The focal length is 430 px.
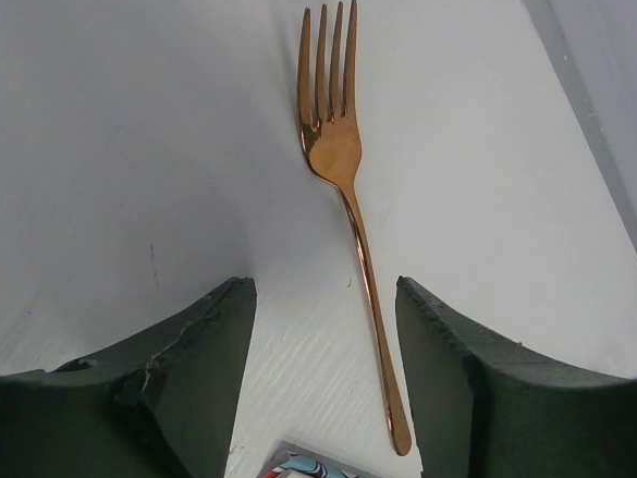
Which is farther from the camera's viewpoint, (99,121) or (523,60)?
(523,60)

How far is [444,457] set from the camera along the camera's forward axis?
88 millimetres

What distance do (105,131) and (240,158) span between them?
0.133ft

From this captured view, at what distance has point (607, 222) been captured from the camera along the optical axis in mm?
275

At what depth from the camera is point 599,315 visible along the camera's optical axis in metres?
0.304

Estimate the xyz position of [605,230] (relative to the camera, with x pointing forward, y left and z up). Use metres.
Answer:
(0.276, -0.189, 0.006)

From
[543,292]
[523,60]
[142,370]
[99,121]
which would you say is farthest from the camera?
[543,292]

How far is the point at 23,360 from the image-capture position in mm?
124

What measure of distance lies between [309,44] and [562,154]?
0.164 m

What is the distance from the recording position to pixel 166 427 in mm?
73

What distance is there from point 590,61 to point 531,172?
7.1 cm

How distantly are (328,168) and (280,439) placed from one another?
116 millimetres

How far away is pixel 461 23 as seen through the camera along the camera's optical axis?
6.75 inches

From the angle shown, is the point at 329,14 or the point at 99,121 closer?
the point at 99,121

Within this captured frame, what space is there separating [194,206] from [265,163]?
1.09 inches

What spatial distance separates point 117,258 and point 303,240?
64mm

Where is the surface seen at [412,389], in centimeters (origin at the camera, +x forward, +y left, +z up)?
(12.1, -2.7, -4.3)

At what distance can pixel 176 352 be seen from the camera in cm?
8.1

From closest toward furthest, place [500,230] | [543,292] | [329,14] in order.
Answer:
1. [329,14]
2. [500,230]
3. [543,292]

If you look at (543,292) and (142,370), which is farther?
(543,292)

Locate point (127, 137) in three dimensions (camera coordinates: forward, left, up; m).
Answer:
(0.122, 0.055, 0.029)

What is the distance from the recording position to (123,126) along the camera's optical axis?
0.396 feet

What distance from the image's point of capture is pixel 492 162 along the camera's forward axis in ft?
0.668
